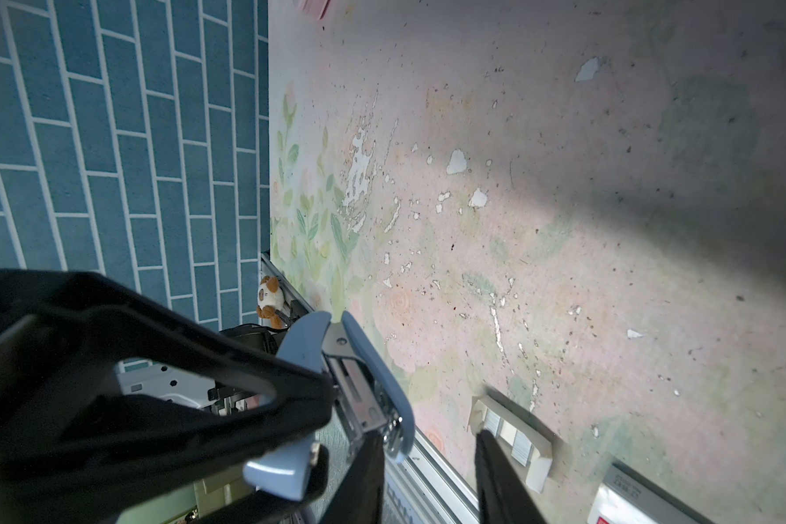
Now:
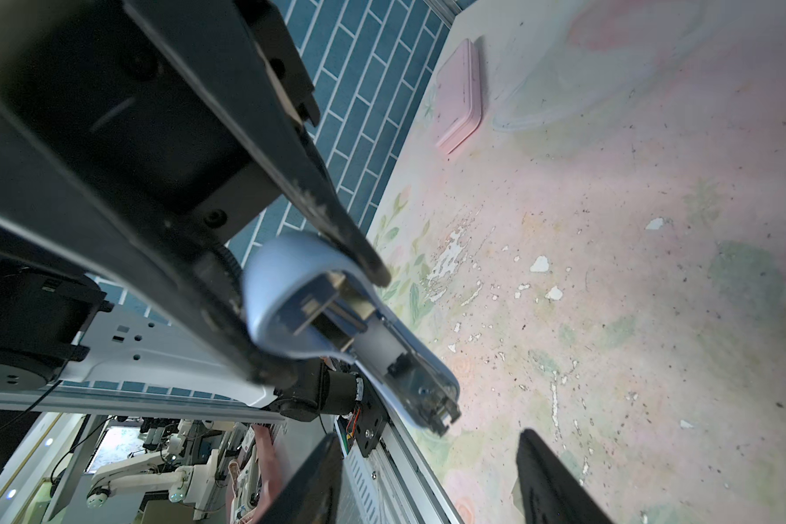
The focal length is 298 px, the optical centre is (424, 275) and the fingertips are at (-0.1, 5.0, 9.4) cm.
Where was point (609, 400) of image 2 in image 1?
[551, 318]
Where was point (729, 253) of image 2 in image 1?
[687, 97]
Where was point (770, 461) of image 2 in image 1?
[725, 363]
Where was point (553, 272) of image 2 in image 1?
[472, 170]
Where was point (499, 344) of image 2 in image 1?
[432, 271]
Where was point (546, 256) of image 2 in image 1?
[461, 149]
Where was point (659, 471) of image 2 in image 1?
[607, 385]
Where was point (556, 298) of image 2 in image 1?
[480, 205]
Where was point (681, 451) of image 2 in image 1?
[630, 362]
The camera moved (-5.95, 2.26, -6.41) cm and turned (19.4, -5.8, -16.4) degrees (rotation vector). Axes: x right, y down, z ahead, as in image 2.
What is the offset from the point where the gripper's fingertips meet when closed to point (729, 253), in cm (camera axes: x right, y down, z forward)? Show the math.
In image 1: (687, 97)
Lens distortion: small, but non-square pixels can throw off triangulation
Estimated depth ≈ 20.0 cm
Right of the camera = (x - centre x) · depth / focal length = (729 - 424) · 20.0 / 298 = 20.5 cm
Down from the camera = (y - centre y) · depth / focal length = (253 - 275) · 20.0 / 298 = -1.5 cm
From the fingertips = (right, down, depth) - fingertips = (20.5, -1.5, 20.0) - (-0.1, 5.0, 9.4) = (20.6, -6.5, 10.6) cm
Is that point where the fingertips would close? no
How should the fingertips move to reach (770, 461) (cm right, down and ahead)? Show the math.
In image 1: (725, 363)
Lens distortion: small
Corrected for the turn = (725, 363) rotated by (-19.4, 5.8, 16.4) degrees = (819, 646)
Parallax in y = 646 - 461 = 185 px
Pixels from centre = 646 - 275 = 371 px
Depth = (focal length · move down - pixels from centre · move ahead) / parallax = (298 · 2.26 - 371 · (-6.41)) / 185 = (673.48 - (-2378.11)) / 185 = 3051.59 / 185 = 16.5 cm
Right of the camera ≈ 19.3 cm
Down from the camera ≈ 9.7 cm
From the fingertips = (right, down, depth) - fingertips = (19.3, 9.7, 16.5) - (-0.1, 5.0, 9.4) = (19.4, 4.7, 7.1) cm
Is that point where the fingertips would close? no
